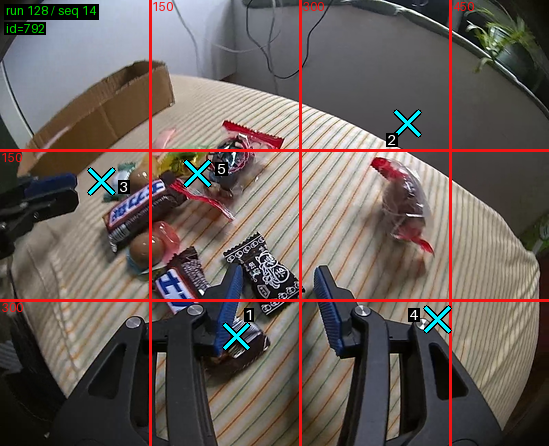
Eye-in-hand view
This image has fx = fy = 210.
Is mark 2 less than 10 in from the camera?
Nope.
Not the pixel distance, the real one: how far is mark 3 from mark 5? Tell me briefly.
Approximately 5.1 in.
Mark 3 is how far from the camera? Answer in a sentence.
The depth is 6.8 in.
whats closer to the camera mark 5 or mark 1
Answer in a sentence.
Mark 1 is nearer.
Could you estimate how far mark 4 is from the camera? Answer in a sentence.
It's about 4.3 in away.
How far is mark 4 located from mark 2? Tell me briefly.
roughly 20.3 in
